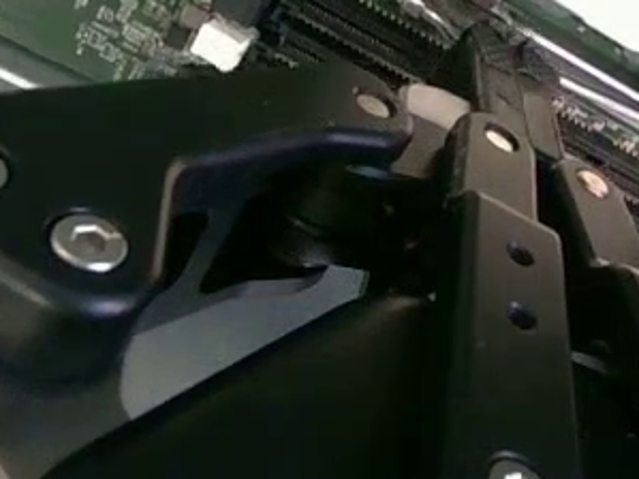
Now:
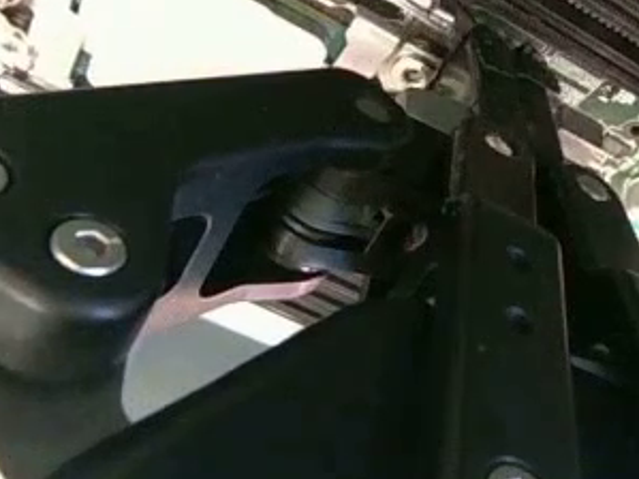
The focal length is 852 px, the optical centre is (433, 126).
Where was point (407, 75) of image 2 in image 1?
out of view
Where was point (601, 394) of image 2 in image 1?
on the gripper
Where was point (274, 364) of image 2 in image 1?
on the gripper
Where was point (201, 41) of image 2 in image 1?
out of view
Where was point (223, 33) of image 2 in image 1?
out of view
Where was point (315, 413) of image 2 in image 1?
on the gripper
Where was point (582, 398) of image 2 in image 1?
on the gripper
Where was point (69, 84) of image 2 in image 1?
out of view
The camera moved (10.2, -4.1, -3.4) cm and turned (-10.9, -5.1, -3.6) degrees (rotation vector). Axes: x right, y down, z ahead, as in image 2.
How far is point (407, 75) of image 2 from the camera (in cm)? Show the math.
In image 1: out of view, so can't triangulate
Estimated depth ~ 15.8 cm
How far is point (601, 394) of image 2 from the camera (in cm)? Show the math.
In image 1: it moves with the camera, so can't triangulate
Estimated depth ~ 8.8 cm
